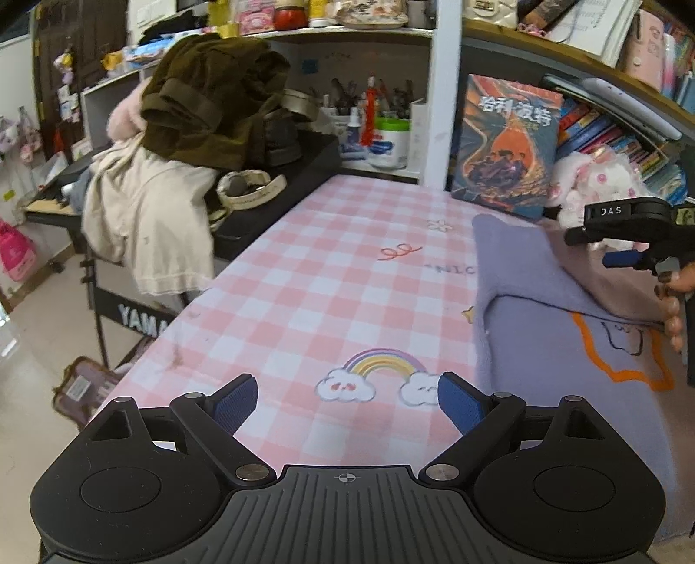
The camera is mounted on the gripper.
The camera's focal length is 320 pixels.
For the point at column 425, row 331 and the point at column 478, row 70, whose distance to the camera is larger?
The point at column 478, row 70
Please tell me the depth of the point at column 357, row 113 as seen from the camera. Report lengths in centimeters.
65.7 centimetres
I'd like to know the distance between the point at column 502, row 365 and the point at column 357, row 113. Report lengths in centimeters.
64.5 centimetres
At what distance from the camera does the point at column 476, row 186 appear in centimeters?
49.6 centimetres
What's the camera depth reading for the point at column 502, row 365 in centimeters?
23.8 centimetres
